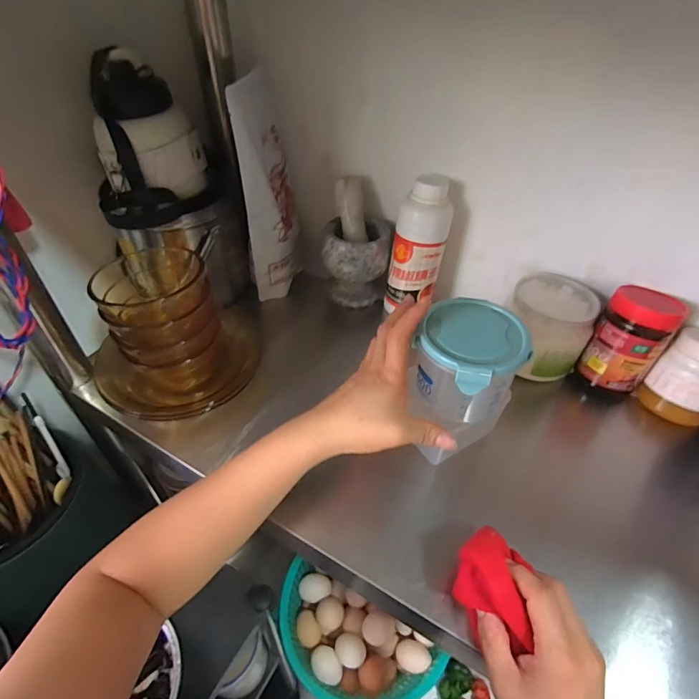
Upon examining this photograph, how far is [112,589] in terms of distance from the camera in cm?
31.1

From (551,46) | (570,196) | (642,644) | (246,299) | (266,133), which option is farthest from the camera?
(642,644)

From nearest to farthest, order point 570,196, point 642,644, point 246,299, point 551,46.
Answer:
point 551,46 < point 570,196 < point 246,299 < point 642,644

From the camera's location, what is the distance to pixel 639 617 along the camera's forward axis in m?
1.106

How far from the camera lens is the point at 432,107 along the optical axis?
1.661 ft

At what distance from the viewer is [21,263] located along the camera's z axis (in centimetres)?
38.9

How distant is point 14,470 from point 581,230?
69.4 cm

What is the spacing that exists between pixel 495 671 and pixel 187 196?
54.9 cm

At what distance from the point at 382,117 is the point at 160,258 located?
336 millimetres

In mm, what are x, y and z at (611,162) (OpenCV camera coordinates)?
(280, -200, 452)

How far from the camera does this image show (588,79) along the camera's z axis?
0.420 meters

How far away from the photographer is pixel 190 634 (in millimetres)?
583

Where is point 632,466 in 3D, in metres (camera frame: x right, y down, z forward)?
(0.392, 0.163, 0.586)

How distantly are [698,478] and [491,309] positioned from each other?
39.5cm

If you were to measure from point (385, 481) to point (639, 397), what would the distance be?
33.3 centimetres

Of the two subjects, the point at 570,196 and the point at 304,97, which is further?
the point at 304,97

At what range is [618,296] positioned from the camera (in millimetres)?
483

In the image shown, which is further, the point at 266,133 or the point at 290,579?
the point at 290,579

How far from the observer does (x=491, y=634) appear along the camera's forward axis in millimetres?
316

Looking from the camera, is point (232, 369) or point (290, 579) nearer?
point (232, 369)

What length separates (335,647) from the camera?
635 mm

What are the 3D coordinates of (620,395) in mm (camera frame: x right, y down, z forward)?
(340, 58, 529)

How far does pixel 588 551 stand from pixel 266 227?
70.0cm
